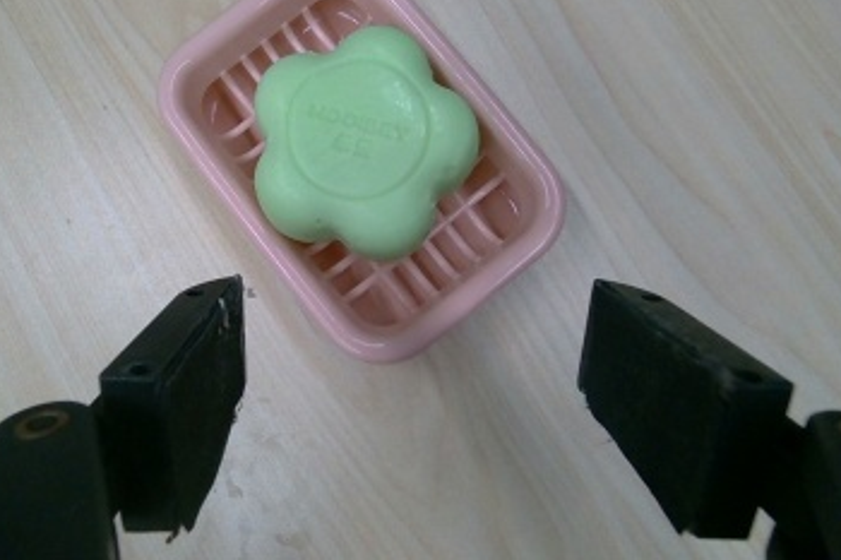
Left or right: which way does the pink dish located at (215, 75) travel to reach the soap located at (364, 138) in this shot?
right

Is the soap located at (364, 138) too broad to fit between fingers with a 100mm opening? Return a boolean.
false

